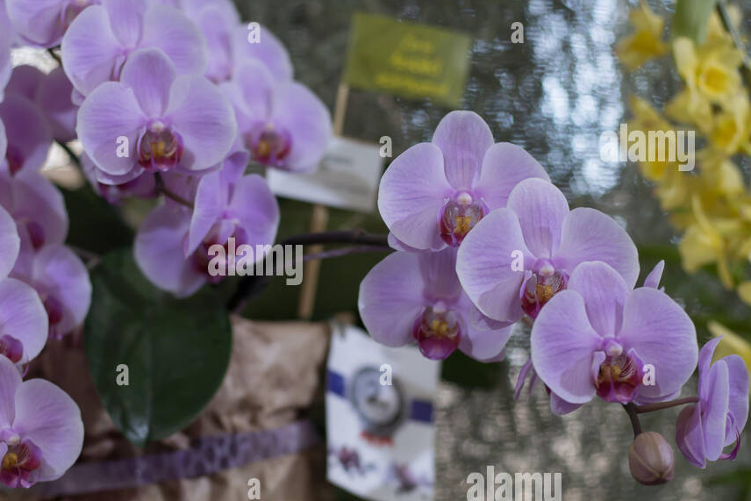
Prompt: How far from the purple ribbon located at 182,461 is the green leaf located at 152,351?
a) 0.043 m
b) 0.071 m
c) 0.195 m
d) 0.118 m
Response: b

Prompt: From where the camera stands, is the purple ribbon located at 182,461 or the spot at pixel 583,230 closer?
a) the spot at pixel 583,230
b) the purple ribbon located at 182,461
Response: a

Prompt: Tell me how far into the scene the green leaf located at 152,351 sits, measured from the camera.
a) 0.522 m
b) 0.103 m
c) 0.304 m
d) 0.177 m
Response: a

